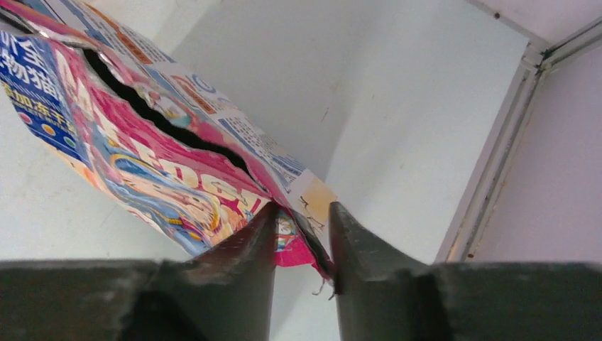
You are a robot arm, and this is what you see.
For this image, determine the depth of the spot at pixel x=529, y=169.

About 484 millimeters.

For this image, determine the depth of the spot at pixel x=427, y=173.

About 466 millimeters.

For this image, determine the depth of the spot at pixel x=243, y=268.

About 74 millimeters.

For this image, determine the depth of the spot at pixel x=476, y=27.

About 525 millimeters.

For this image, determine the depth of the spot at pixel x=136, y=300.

About 32 millimeters.

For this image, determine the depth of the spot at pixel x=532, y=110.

About 537 millimeters.

